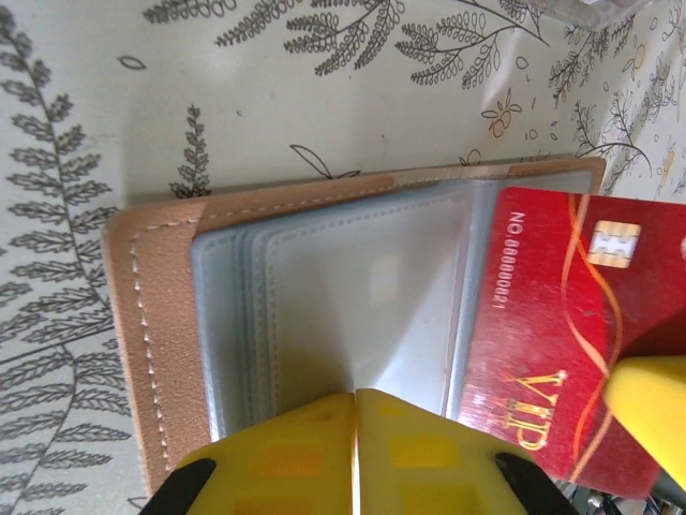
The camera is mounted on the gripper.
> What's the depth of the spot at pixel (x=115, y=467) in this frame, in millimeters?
~74 millimeters.
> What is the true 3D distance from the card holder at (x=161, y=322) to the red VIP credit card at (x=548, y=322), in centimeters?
~9.7 centimeters.
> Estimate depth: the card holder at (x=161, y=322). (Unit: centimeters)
~6.9 centimeters.
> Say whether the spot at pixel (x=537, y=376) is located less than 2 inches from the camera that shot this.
No.
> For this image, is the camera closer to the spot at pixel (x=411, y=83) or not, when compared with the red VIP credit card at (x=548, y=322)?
Yes.
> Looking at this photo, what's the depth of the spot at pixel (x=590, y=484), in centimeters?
~11.8 centimeters.
